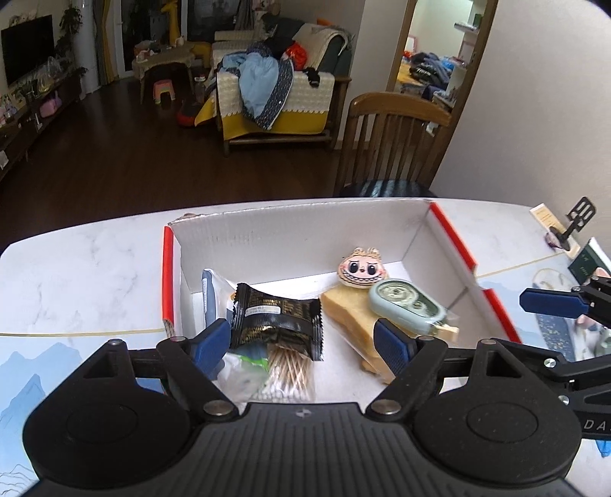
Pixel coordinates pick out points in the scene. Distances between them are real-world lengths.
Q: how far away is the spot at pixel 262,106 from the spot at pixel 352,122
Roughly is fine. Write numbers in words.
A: Thirty-two inches.
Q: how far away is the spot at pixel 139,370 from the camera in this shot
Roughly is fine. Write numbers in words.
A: Three inches.
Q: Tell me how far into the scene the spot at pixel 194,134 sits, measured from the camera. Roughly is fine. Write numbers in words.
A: Seventy-six inches.
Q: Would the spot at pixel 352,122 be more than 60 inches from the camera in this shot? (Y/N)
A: N.
